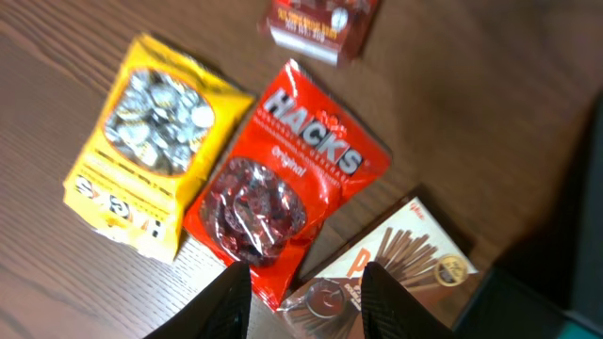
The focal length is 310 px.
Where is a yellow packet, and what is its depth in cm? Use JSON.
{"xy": [174, 108], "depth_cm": 24.5}
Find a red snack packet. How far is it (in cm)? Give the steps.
Position in the image: (308, 156)
Endpoints: (222, 260), (343, 107)
Size in pixels = √((343 - 222)² + (260 - 107)²) = 195 px
Actual size ≈ 15.9 cm
Distance from the camera = focal length · actual size / size in pixels = 310 · 15.9 / 195 = 25.3 cm
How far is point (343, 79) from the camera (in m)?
0.258
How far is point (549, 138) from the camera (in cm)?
25.0
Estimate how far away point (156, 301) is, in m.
0.282
